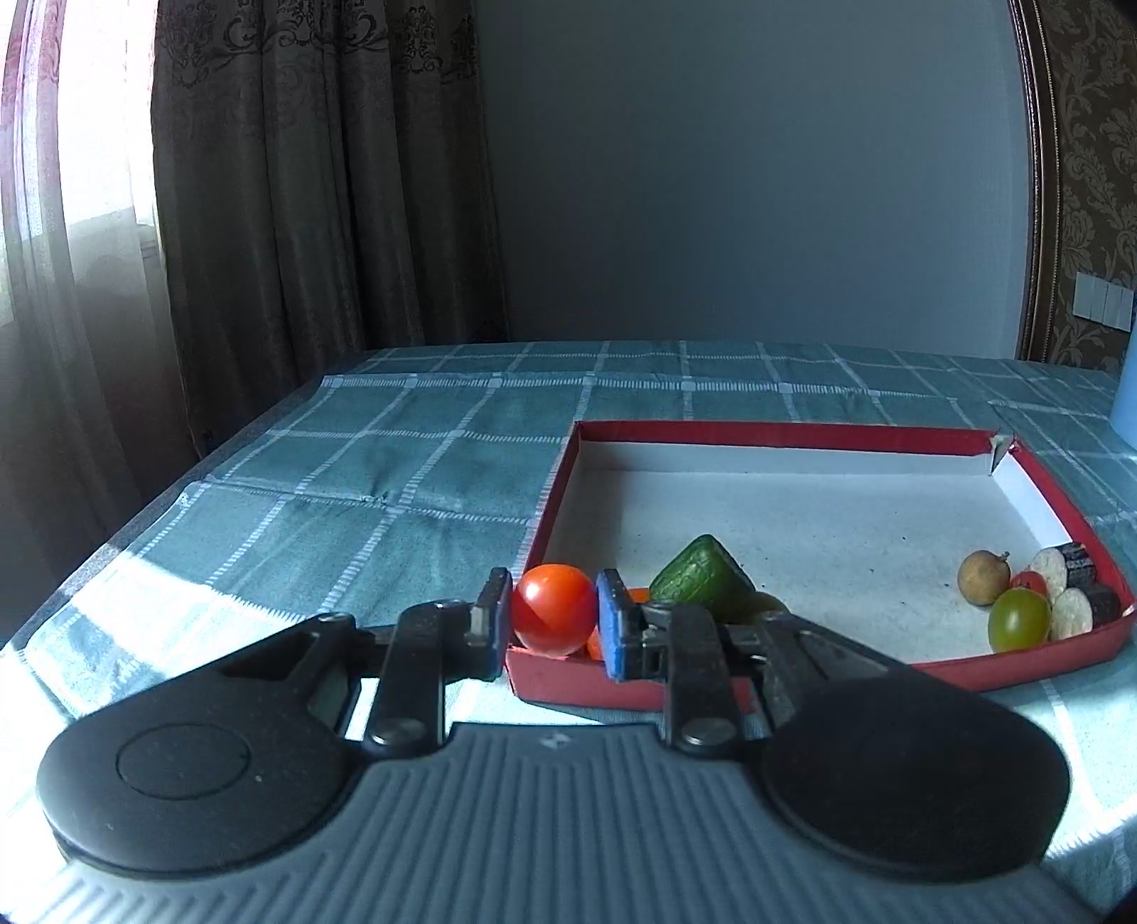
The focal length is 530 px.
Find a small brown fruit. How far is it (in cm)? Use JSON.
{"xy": [985, 572], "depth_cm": 19.5}
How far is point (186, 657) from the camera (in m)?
0.209
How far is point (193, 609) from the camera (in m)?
0.242
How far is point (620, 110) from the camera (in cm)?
100.6
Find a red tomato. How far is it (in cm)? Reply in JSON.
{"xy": [554, 598], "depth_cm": 13.2}
